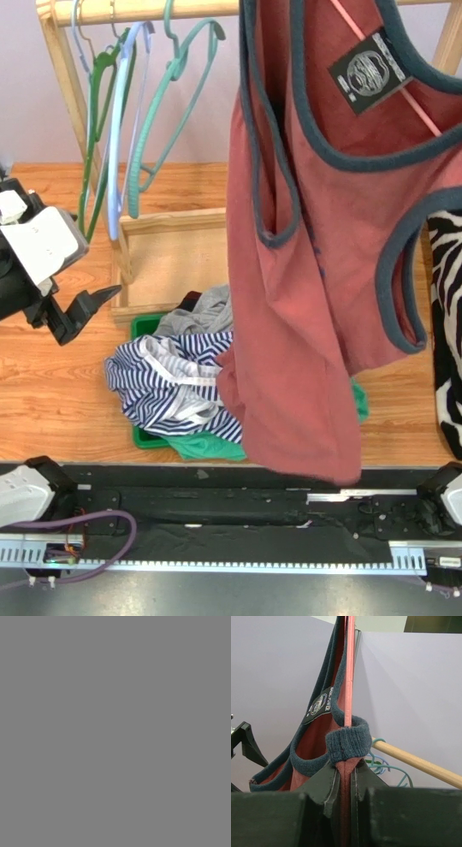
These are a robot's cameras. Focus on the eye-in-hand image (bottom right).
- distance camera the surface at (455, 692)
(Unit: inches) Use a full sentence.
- The distance between the lens and the surface at (455, 692) is 28.6 in.
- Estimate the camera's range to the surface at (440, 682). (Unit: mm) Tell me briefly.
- The surface at (440, 682) is at a depth of 764 mm.
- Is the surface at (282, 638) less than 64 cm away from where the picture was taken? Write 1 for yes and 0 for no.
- 0
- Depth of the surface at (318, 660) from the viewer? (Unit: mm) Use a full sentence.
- Seen from the camera, the surface at (318, 660) lies at a depth of 981 mm.
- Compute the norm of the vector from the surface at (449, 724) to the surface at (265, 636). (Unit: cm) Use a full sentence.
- A straight line from the surface at (449, 724) to the surface at (265, 636) would be 77.9 cm long.
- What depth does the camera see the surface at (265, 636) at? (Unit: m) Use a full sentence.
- Relative to the camera, the surface at (265, 636) sits at a depth of 0.806 m.
